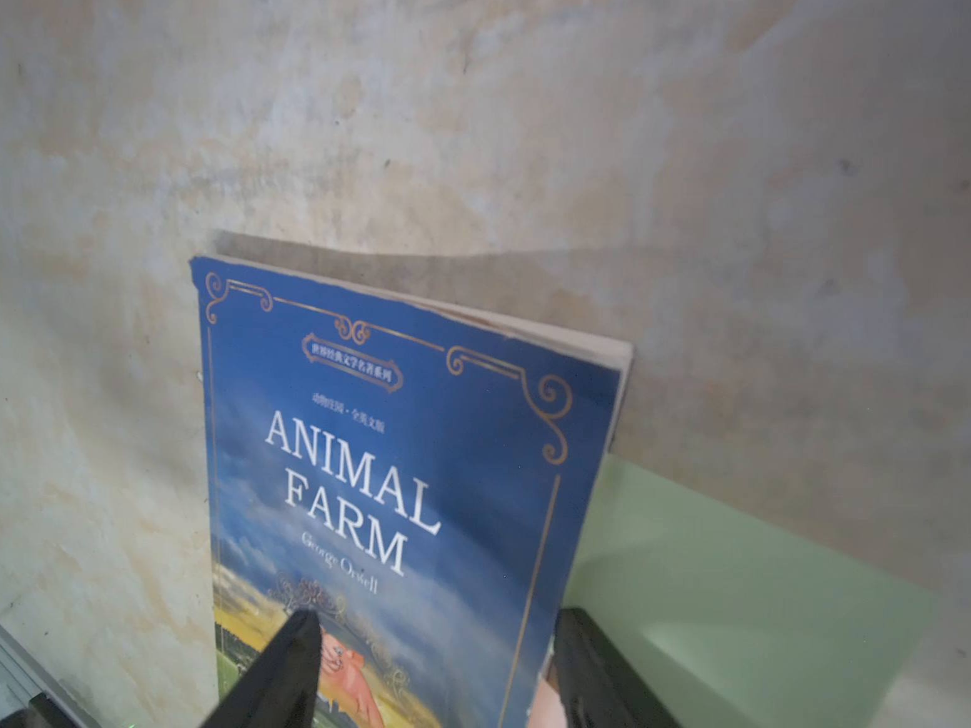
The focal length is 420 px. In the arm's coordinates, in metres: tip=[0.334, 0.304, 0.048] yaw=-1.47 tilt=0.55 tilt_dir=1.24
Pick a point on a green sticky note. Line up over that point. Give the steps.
Green sticky note: at (719, 595)
Going straight down, the gripper lands at: (479, 554)
Error right in the image: about 0.055 m
Error up in the image: about 0.001 m
Image right, in the arm's axes = (cos(yaw), sin(yaw)) = (cos(-1.47), sin(-1.47)) = (0.101, -0.995)
Image up, in the arm's axes = (-sin(yaw), cos(yaw)) = (0.995, 0.101)
Move = error right * image right + error up * image up = 0.055 * (0.101, -0.995) + 0.001 * (0.995, 0.101) = (0.007, -0.055) m
New position = tip + move = (0.334, 0.304) + (0.007, -0.055) = (0.341, 0.249) m
Distance to move = sqrt(0.007^2 + (-0.055)^2) = 0.055 m
Lined up before the move (within 0.02 m)? 0.055 >= 0.02, so no
